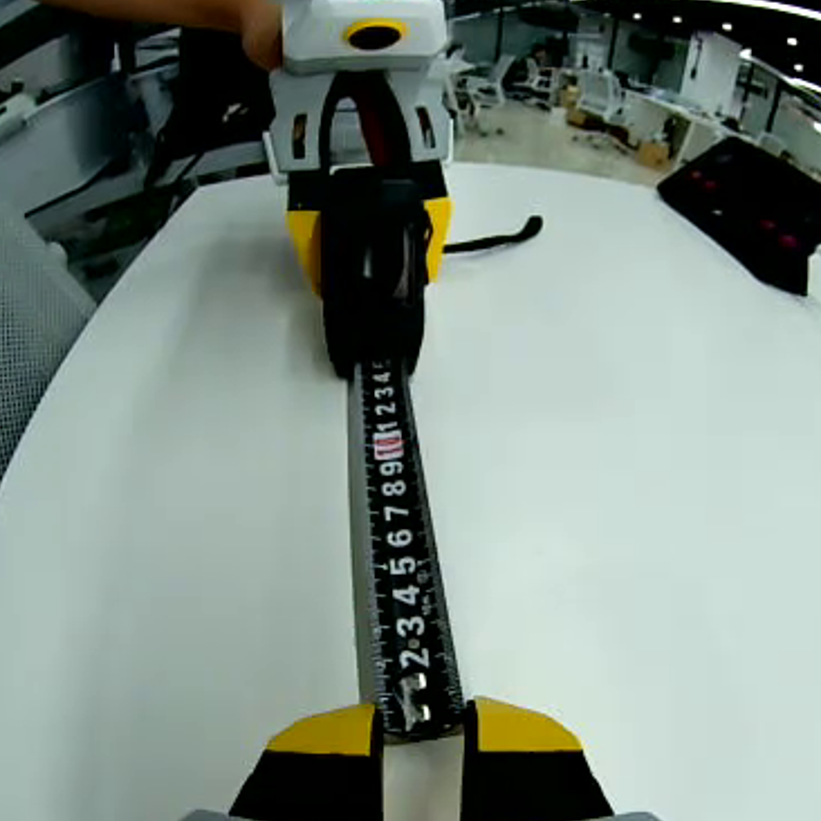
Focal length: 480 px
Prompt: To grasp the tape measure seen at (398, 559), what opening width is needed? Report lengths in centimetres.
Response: I'd put it at 2.5 centimetres.

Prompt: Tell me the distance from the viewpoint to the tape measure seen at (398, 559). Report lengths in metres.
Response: It's roughly 0.145 metres from the lens.

